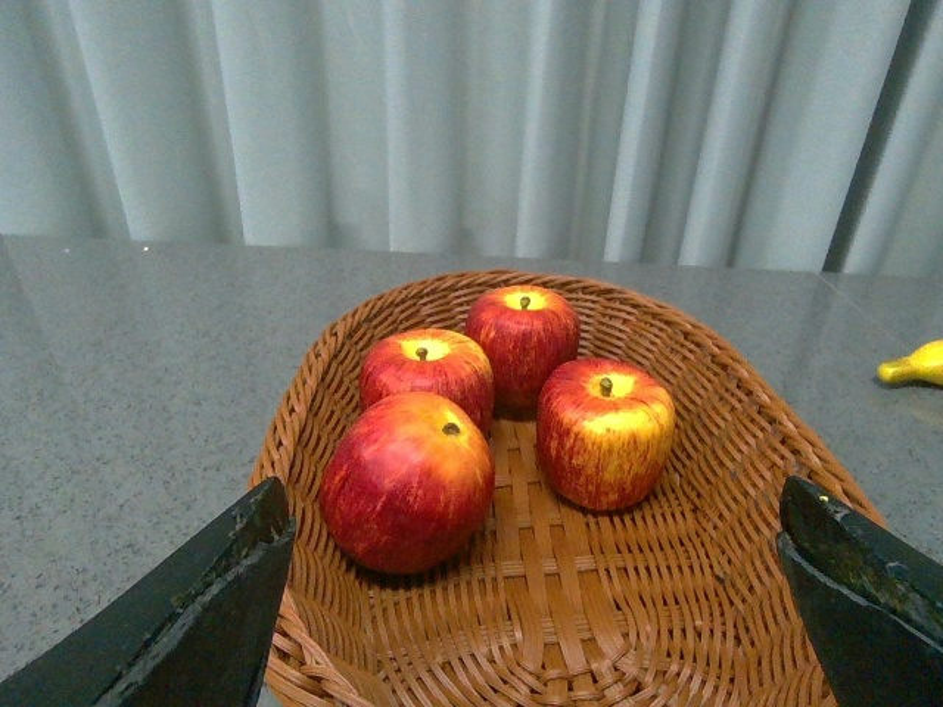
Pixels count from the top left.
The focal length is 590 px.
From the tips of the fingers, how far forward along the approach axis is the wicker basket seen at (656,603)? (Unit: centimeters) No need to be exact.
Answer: roughly 9 centimeters
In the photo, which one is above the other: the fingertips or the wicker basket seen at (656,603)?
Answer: the fingertips
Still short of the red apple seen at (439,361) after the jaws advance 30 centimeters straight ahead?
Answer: no
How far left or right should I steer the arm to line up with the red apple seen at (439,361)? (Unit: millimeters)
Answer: left 24 millimeters
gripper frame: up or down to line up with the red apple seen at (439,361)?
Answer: down
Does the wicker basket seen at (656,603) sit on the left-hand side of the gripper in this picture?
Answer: no
